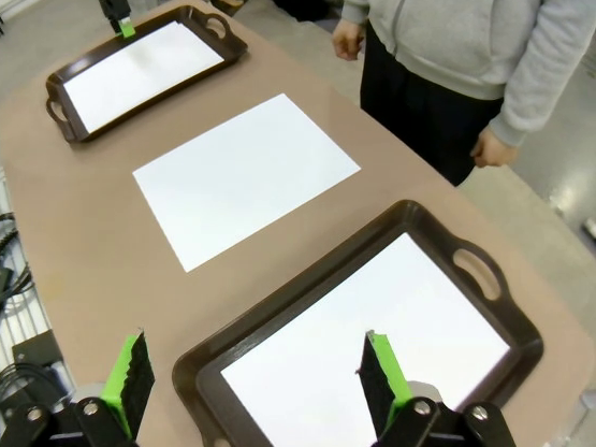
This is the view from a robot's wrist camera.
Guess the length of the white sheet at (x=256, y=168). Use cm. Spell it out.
Twenty-nine centimetres

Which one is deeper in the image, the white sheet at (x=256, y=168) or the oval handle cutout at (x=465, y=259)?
The white sheet

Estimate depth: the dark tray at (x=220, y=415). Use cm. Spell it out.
Forty-one centimetres

